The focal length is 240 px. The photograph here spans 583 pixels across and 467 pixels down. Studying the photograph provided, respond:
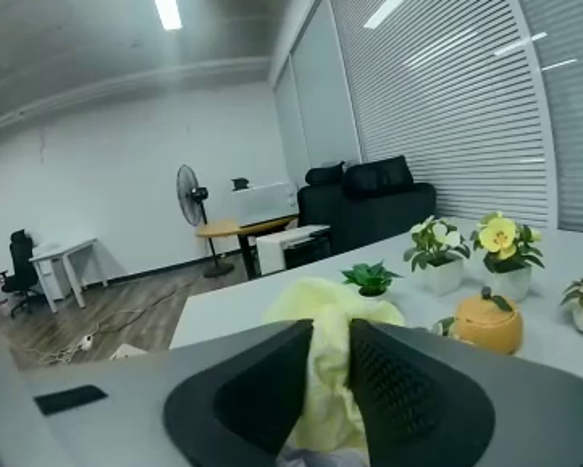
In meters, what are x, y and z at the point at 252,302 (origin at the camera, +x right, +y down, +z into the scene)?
(-0.096, 0.170, 0.601)

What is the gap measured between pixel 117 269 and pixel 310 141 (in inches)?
126.48

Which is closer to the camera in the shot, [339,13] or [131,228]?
[339,13]

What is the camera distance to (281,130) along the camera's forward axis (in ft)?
11.117

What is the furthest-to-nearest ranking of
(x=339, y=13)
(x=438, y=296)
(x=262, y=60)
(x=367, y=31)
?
(x=262, y=60)
(x=339, y=13)
(x=367, y=31)
(x=438, y=296)

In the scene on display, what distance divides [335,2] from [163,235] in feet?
11.102

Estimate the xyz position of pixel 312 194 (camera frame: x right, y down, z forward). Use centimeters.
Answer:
(14.8, -27.8, 173.1)

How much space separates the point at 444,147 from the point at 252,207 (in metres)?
1.309

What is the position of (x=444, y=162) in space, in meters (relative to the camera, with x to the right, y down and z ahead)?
(0.632, -0.286, 0.851)

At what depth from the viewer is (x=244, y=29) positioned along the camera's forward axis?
8.242 feet

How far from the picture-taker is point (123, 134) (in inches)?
118.62

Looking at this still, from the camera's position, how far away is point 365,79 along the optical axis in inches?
47.05

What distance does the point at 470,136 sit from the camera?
69.3 centimetres

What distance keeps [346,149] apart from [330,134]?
0.298 m

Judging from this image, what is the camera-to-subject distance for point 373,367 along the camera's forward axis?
0.089 metres

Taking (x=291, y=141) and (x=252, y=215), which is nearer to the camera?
(x=252, y=215)

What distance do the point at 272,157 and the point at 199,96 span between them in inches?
56.02

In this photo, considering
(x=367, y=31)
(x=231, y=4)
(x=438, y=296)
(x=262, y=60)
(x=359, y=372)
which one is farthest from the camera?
(x=262, y=60)

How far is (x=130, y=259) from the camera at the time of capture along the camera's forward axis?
328.0 centimetres

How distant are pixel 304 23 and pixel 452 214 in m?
2.077

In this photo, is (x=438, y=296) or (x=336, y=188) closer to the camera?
(x=438, y=296)

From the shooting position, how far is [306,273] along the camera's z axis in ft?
2.317

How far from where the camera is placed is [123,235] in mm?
3218
